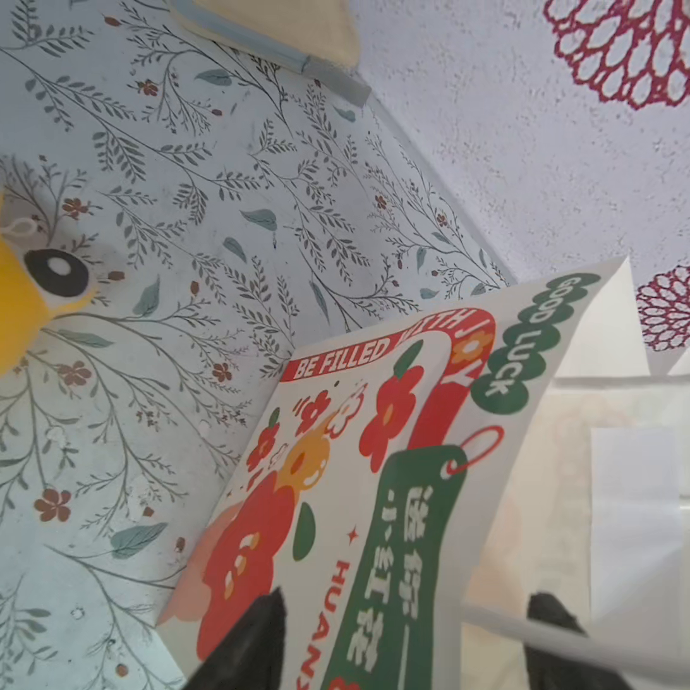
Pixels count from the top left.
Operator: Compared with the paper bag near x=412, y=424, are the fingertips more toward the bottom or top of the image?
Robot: bottom
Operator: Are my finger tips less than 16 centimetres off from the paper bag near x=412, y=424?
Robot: yes
